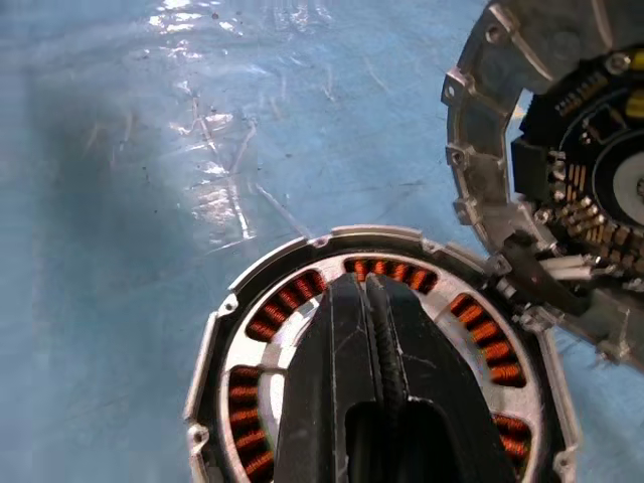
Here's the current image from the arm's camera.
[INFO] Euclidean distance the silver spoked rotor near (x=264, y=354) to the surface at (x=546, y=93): 9 centimetres
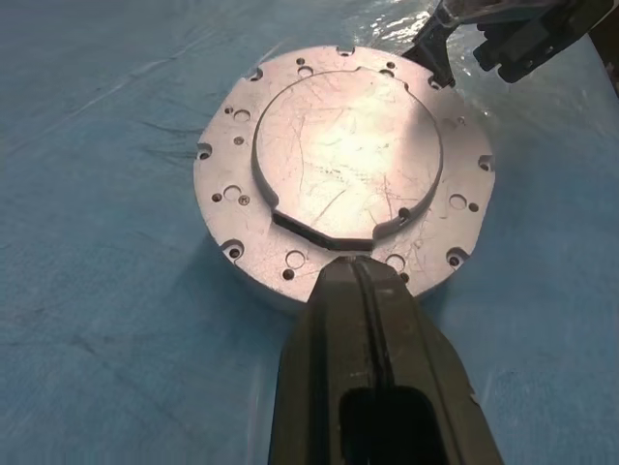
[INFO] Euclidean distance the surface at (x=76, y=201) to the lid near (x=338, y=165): 12 centimetres
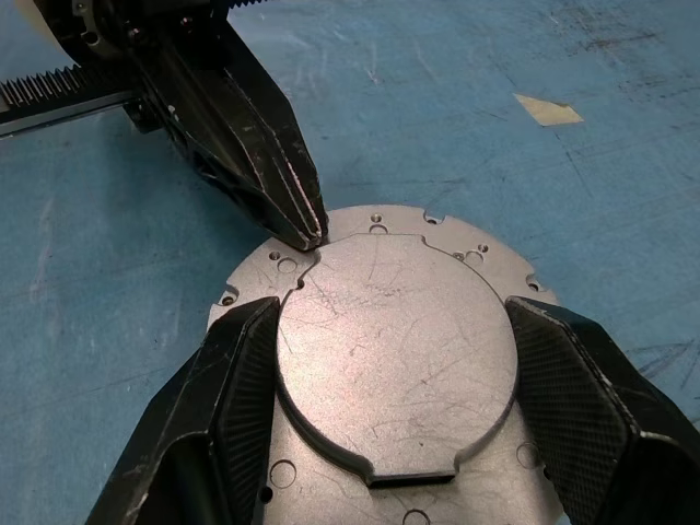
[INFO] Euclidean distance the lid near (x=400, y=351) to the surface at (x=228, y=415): 4 centimetres
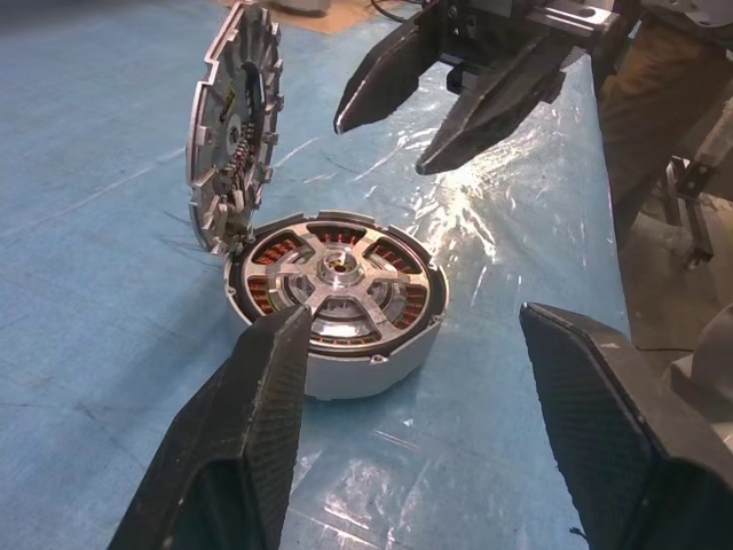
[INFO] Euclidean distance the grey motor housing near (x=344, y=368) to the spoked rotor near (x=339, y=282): 4 centimetres
